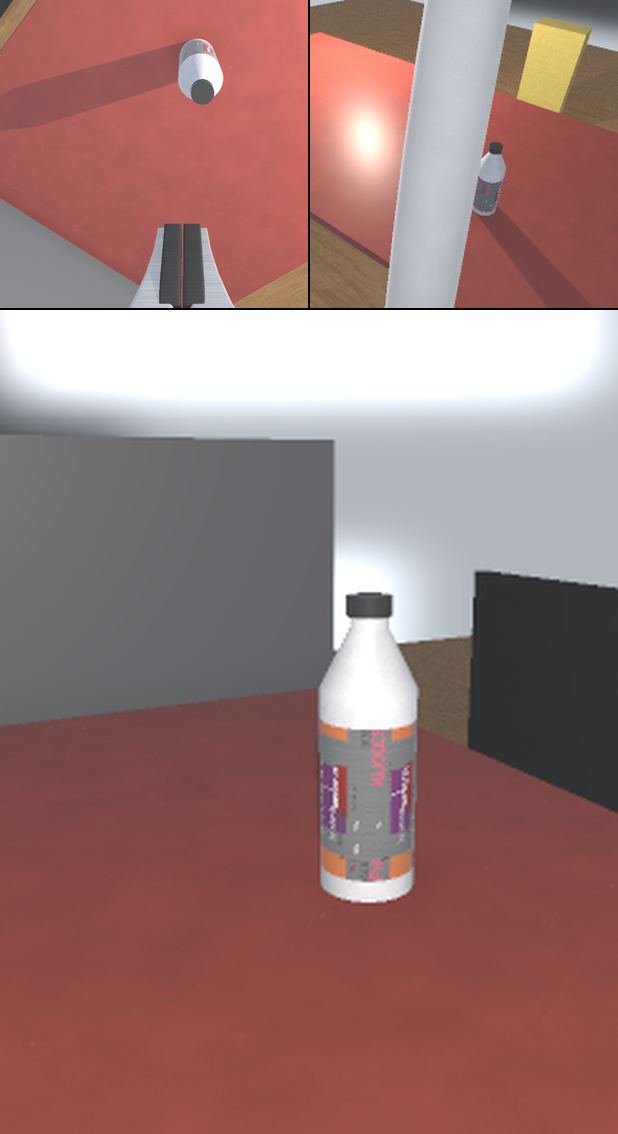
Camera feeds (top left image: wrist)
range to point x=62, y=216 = 78.5 centimetres.
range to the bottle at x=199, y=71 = 41.3 centimetres.
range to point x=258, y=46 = 54.4 centimetres.
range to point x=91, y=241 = 82.2 centimetres.
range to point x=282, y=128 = 61.9 centimetres.
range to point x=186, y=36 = 55.0 centimetres.
